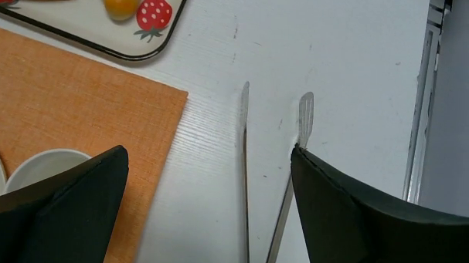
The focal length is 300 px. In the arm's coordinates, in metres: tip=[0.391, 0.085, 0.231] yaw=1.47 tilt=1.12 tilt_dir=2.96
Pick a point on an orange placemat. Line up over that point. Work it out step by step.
Orange placemat: pixel (44, 96)
Going straight down, the gripper lands at: (186, 173)
Gap right in the image ~ -0.161 m
Gap up in the image ~ 0.080 m
Image right, in the arm's axes = (cos(yaw), sin(yaw)) = (cos(1.47), sin(1.47)) = (0.101, 0.995)
Image up, in the arm's axes = (-sin(yaw), cos(yaw)) = (-0.995, 0.101)
Move = gap right * image right + gap up * image up = -0.161 * (0.101, 0.995) + 0.080 * (-0.995, 0.101) = (-0.096, -0.152) m
Target = tip + move = (0.391, 0.085) + (-0.096, -0.152) = (0.295, -0.067) m
Length of the move = sqrt((-0.096)**2 + (-0.152)**2) = 0.180 m
Lined up before moving (within 0.02 m)? 0.180 >= 0.02, so no
